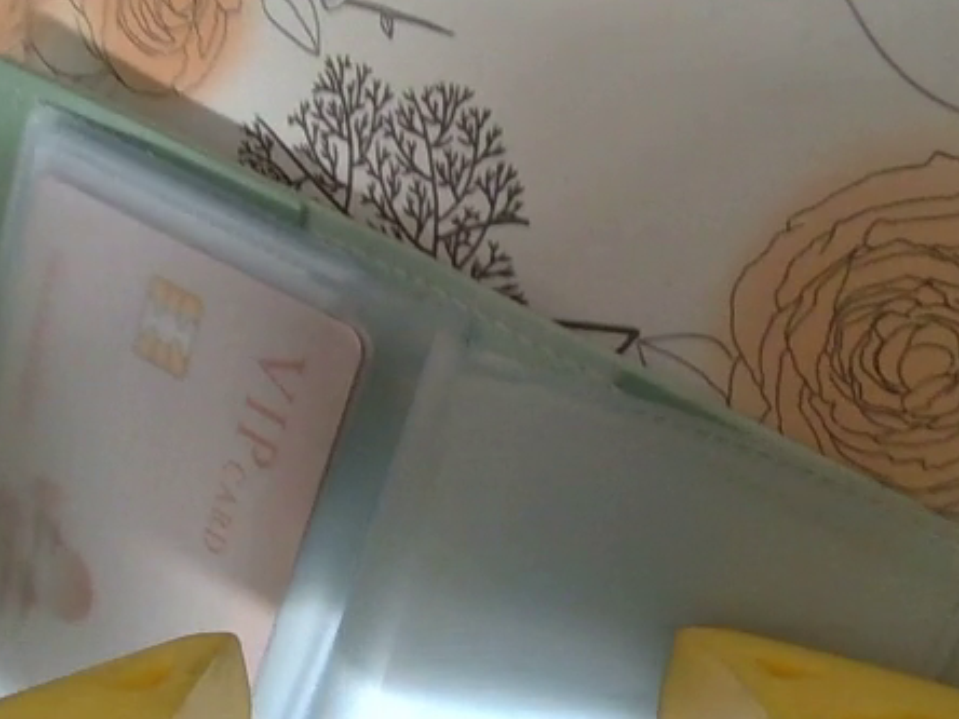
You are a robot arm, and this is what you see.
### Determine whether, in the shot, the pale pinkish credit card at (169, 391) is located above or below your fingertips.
Above.

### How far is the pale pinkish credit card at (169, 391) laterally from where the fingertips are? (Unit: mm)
Left: 38 millimeters.

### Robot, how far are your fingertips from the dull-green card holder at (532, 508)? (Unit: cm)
Approx. 1.9 centimeters.

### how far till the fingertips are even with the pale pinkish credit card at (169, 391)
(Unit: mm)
Approx. 28 millimeters.

